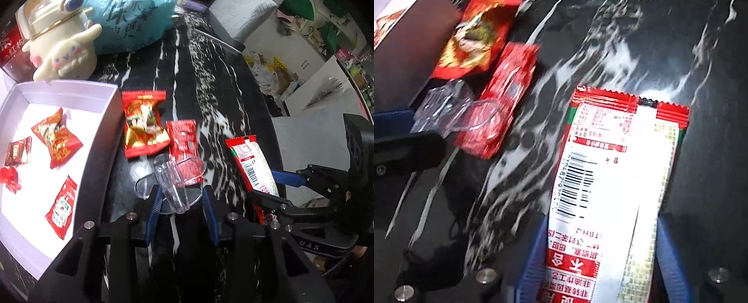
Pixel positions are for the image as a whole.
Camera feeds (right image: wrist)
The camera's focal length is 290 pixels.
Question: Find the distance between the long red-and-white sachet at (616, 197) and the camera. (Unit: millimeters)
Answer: Maybe 119 millimeters.

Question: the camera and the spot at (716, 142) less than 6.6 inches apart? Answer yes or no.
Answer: yes

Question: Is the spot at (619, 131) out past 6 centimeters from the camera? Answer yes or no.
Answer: yes

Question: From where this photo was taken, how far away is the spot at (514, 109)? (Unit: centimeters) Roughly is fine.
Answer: 17 centimeters.

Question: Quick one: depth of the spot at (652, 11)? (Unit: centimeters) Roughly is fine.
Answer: 16 centimeters.

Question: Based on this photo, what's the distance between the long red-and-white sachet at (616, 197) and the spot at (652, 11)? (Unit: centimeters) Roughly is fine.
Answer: My estimate is 13 centimeters.

